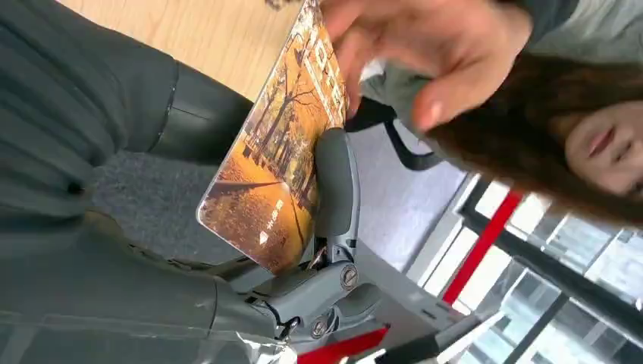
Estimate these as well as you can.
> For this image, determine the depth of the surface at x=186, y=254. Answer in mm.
The depth is 1384 mm.
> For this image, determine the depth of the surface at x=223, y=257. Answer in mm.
The depth is 1533 mm.
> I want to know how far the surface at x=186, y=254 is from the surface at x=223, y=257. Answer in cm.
Roughly 19 cm in a straight line.
